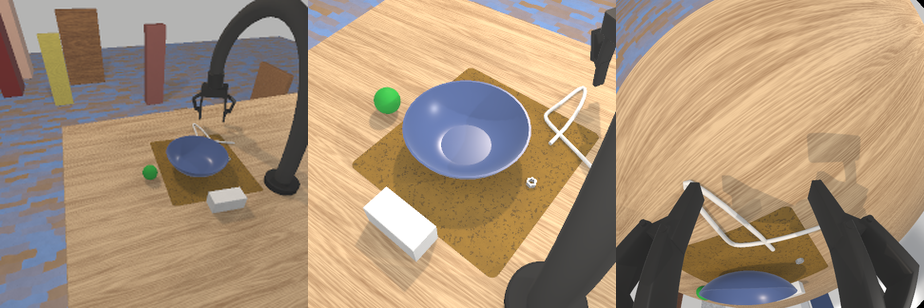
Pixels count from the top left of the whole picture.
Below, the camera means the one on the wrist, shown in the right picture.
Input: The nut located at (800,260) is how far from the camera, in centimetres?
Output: Approximately 18.6 centimetres.
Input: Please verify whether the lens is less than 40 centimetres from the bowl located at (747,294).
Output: yes
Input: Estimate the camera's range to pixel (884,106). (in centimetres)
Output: I'd say 12.6 centimetres.
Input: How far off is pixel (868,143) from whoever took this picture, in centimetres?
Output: Estimated at 13.7 centimetres.
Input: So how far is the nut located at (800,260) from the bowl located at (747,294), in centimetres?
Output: Estimated: 17.1 centimetres.
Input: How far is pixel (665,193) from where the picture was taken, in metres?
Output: I'd estimate 0.112 metres.
